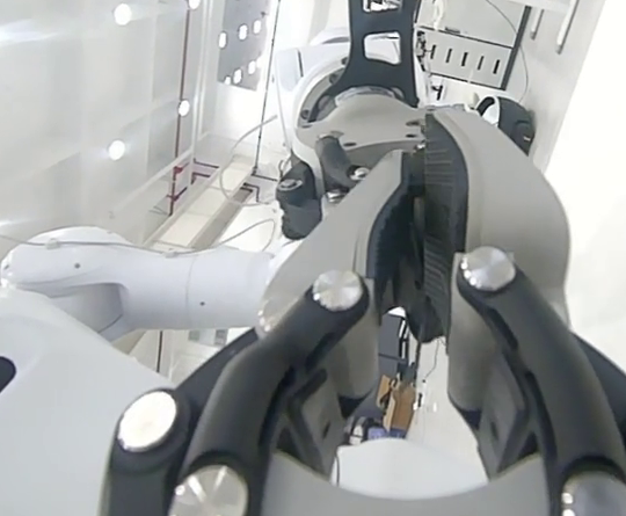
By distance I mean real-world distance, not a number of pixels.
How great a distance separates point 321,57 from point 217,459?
0.926ft

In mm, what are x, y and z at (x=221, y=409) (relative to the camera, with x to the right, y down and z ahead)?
(-11, 19, 79)

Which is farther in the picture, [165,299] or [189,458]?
[165,299]

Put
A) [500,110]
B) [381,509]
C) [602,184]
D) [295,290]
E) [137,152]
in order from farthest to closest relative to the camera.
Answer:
1. [137,152]
2. [500,110]
3. [602,184]
4. [295,290]
5. [381,509]

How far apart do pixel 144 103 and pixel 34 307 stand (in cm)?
677.3

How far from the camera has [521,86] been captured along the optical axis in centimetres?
318.3

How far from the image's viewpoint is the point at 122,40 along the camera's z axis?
599.4 cm

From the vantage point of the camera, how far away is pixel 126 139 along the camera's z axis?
676.5cm

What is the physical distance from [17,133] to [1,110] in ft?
0.970

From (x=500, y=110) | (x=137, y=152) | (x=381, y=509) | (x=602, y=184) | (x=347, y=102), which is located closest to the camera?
(x=381, y=509)

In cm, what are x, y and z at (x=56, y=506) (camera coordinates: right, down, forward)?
(-15.3, 14.6, 40.5)

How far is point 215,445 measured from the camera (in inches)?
2.97

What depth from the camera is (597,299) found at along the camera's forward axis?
1.603 ft

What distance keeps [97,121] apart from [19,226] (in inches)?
52.00

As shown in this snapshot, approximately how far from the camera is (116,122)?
640.4cm

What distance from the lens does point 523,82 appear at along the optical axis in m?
3.151

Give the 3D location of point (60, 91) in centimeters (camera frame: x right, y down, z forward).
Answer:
(-249.4, -175.7, 553.6)

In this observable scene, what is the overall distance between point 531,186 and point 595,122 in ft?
1.822

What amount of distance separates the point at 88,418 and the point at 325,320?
0.407 metres

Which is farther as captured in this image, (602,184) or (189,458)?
(602,184)

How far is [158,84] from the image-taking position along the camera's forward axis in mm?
6861

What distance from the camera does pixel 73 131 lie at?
5879 millimetres

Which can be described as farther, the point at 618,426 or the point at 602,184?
the point at 602,184
